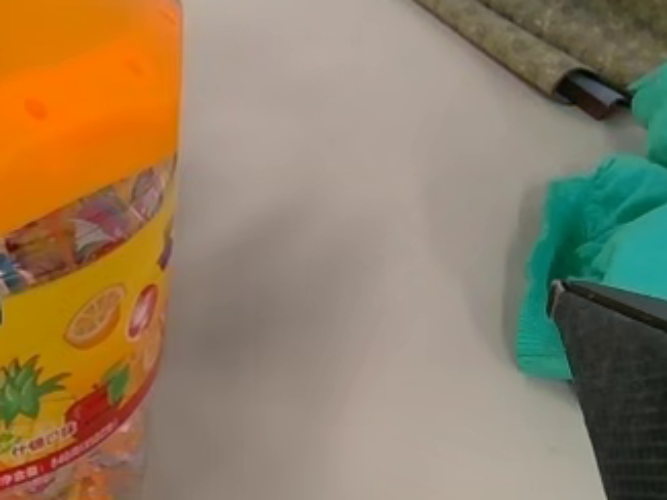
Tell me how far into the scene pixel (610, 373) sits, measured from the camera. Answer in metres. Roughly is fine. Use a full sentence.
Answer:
Pixel (610, 373) is at a depth of 0.09 m.
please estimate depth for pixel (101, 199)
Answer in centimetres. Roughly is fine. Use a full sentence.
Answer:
The camera is separated from pixel (101, 199) by 18 cm.
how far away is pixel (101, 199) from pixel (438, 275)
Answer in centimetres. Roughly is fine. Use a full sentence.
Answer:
The segment joining pixel (438, 275) and pixel (101, 199) has a length of 28 cm.
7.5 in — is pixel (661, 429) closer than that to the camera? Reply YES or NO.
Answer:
YES
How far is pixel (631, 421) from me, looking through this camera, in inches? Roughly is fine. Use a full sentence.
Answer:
Pixel (631, 421) lies at roughly 3 in from the camera.
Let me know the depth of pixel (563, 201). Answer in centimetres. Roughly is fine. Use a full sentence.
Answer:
Pixel (563, 201) is at a depth of 49 cm.
